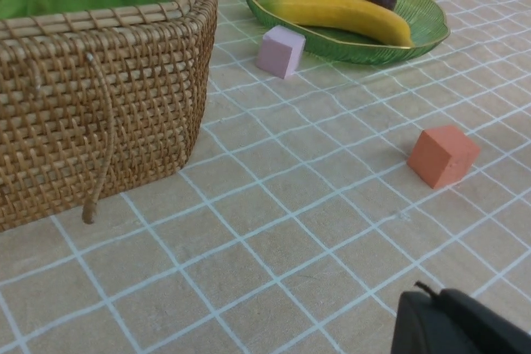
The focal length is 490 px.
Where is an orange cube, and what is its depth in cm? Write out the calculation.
Pixel: (446, 151)
Endpoints: (421, 178), (463, 132)
Apparent size = √((463 − 421)² + (178 − 132)²) = 62 px
Real size ≈ 5.2 cm
Distance = focal length × real size ÷ apparent size = 490 × 5.2 ÷ 62 = 41.1 cm
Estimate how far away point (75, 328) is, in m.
0.27
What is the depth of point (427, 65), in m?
0.62
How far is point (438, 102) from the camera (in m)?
0.55
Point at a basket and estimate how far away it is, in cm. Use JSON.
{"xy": [46, 105], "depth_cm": 26.5}
